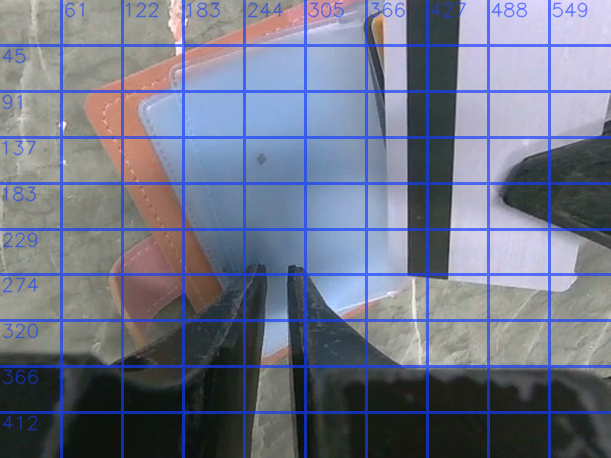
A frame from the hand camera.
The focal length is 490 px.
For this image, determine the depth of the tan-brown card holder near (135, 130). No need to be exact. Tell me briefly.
It's 13 centimeters away.
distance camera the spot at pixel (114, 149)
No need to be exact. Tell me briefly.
Roughly 13 centimeters.
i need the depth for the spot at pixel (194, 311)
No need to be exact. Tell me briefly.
Maybe 15 centimeters.
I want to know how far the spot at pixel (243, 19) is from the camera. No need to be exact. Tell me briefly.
Roughly 13 centimeters from the viewpoint.
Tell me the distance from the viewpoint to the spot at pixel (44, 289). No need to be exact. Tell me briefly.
Looks like 13 centimeters.
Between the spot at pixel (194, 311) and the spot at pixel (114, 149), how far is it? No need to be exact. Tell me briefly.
Just about 6 centimeters.
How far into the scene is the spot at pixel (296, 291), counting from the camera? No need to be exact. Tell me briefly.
Approximately 12 centimeters.
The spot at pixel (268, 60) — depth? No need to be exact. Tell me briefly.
Around 13 centimeters.
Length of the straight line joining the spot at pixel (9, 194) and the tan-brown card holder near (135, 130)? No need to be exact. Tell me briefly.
Roughly 4 centimeters.
